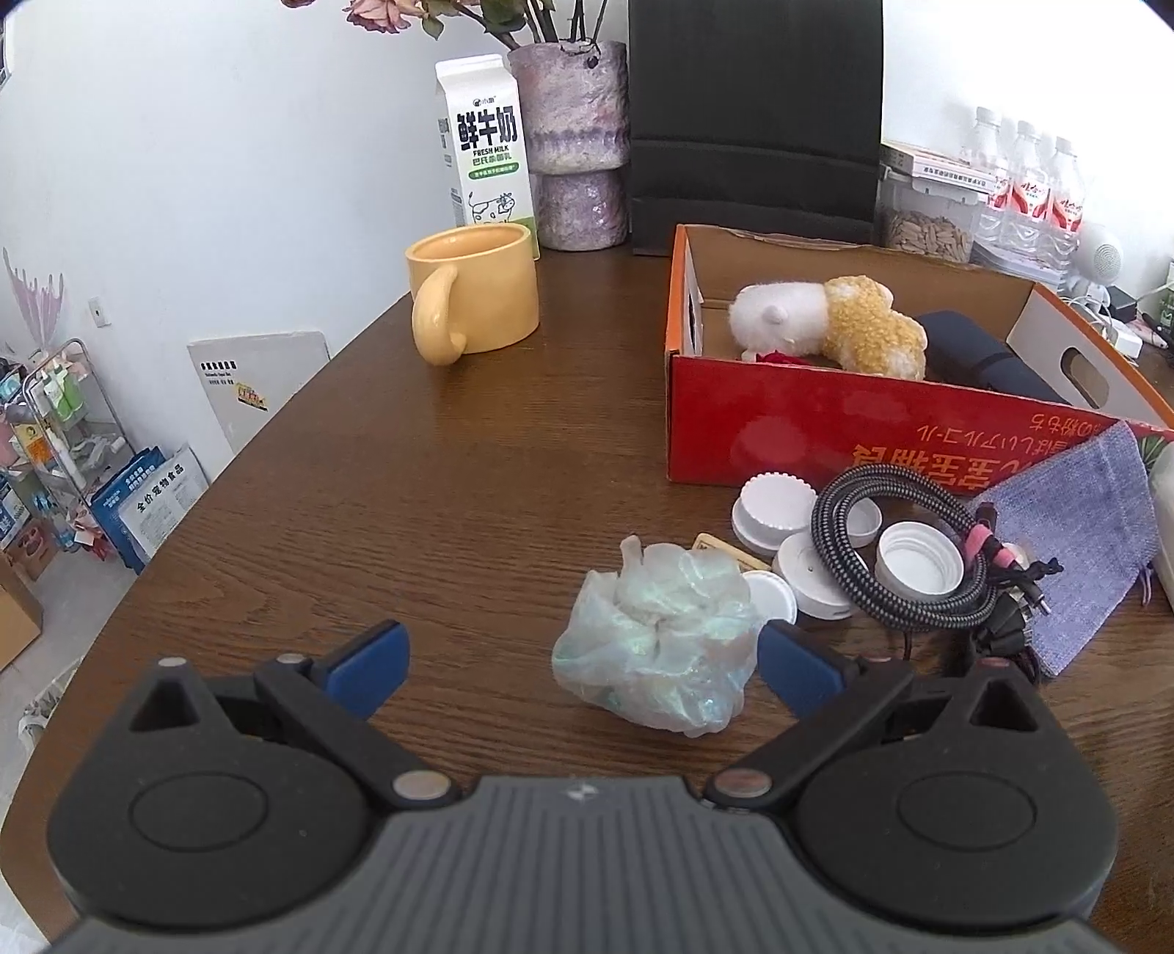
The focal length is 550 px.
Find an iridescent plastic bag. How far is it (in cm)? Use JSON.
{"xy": [658, 643], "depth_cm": 14.9}
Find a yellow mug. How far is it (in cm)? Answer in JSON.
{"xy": [475, 279], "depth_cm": 35.1}
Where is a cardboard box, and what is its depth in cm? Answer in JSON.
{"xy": [739, 419], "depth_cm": 23.3}
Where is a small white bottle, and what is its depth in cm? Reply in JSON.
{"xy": [1012, 236], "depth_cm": 45.0}
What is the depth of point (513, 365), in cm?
37.2
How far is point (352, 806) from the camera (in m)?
0.051
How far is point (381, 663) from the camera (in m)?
0.112
